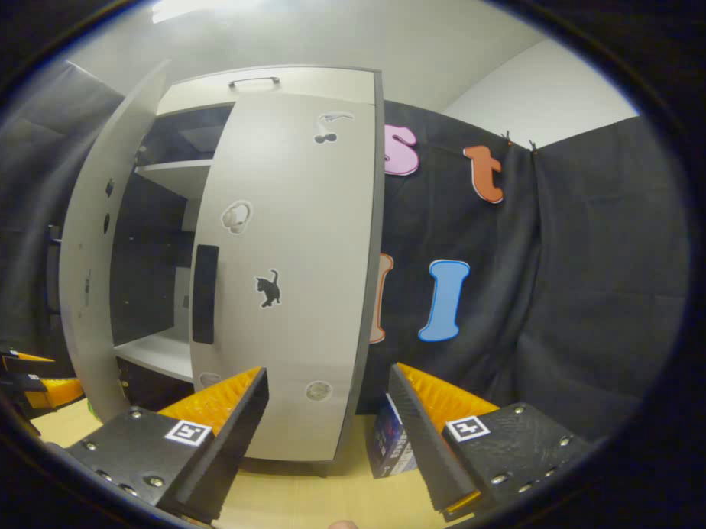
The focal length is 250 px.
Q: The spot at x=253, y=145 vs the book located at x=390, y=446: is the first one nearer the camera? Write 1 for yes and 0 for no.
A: 1
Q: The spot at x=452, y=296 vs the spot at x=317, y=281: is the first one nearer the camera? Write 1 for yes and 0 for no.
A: 0
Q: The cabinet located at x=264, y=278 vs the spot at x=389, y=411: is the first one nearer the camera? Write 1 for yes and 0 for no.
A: 1
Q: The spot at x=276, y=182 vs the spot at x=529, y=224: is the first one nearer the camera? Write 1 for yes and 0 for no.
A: 1
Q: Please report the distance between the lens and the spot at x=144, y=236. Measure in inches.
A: 16.9
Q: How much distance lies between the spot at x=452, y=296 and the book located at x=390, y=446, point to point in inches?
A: 22.4
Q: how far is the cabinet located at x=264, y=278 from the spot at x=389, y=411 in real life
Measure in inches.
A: 20.5
